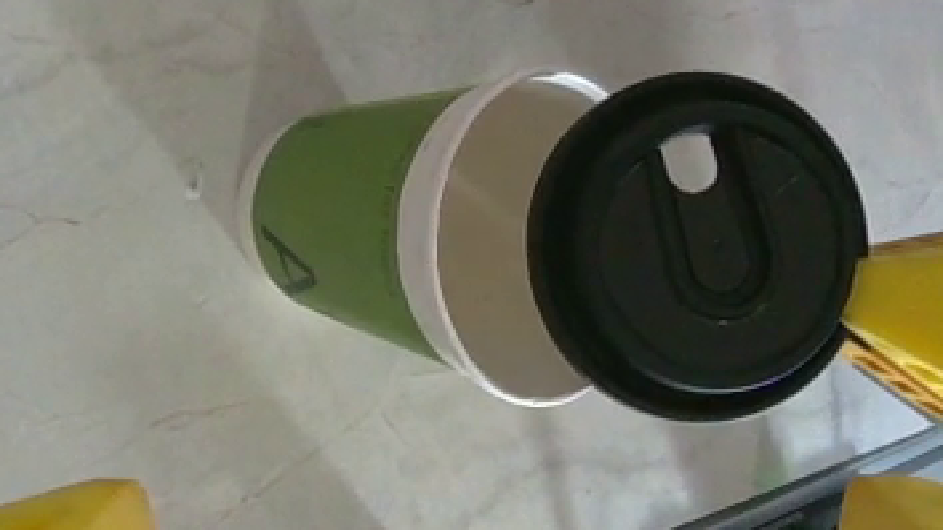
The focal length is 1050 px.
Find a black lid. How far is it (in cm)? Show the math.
Pixel: (693, 246)
Edges: (648, 415), (737, 77)
Span in the image = √((737 - 648)² + (415 - 77)²) = 350 px
Physical span ≈ 8.2 cm
Distance from the camera = focal length × physical span / span in the image = 1050 × 8.2 / 350 = 24.6 cm
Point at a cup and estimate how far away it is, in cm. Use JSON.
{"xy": [360, 241], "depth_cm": 26.6}
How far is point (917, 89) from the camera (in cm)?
66.0
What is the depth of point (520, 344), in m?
0.274
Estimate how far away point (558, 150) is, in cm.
24.7
